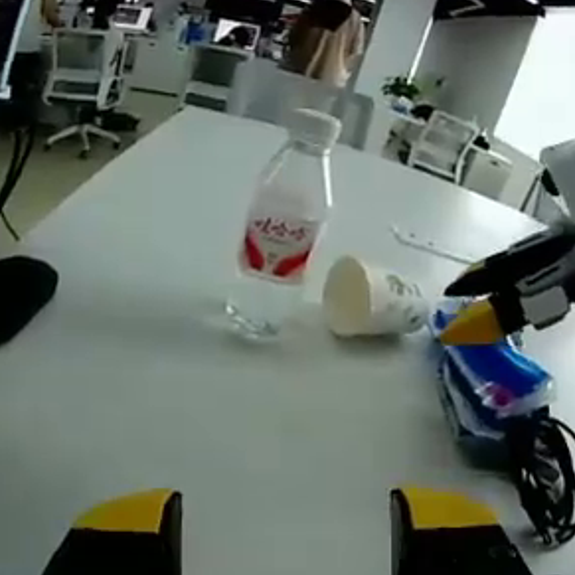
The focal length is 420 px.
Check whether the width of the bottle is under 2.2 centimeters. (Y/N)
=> N.
